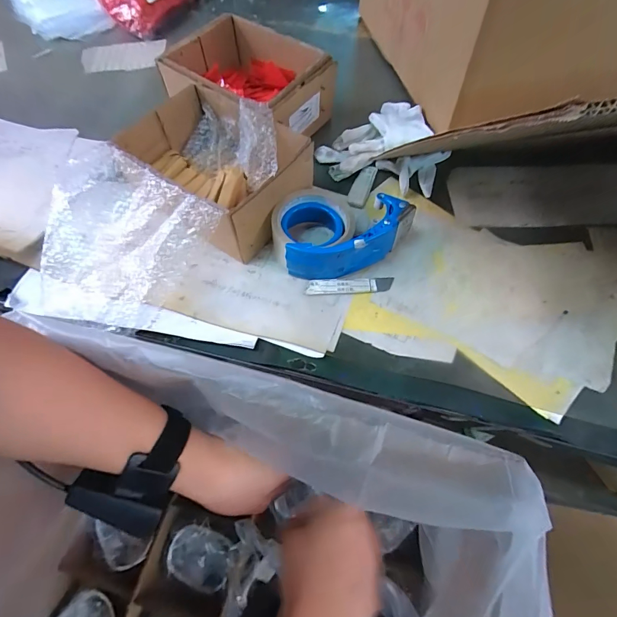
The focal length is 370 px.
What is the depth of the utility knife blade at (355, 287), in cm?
44.1
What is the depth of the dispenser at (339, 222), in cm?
43.9
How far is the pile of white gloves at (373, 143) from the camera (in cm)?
54.0
